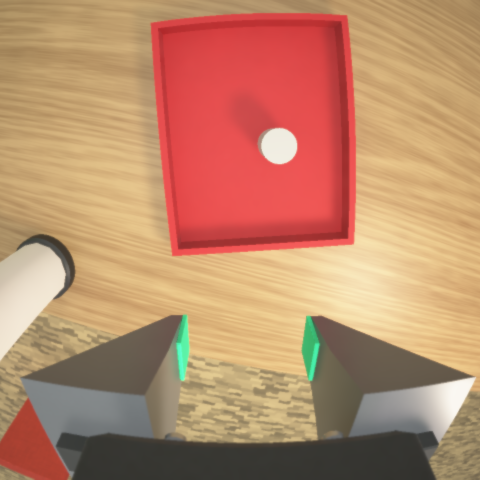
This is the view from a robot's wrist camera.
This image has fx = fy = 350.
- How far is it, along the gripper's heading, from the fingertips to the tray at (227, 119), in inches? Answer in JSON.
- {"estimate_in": 11.3}
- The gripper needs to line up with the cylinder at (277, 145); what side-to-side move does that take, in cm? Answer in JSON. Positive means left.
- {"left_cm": -3.8}
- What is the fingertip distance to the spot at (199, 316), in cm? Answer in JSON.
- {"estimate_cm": 33.3}
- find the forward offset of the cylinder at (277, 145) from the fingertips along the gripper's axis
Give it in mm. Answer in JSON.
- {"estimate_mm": 240}
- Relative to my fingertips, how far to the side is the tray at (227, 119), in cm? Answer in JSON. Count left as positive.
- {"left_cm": 1.3}
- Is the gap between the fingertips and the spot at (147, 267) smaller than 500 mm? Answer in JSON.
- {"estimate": true}
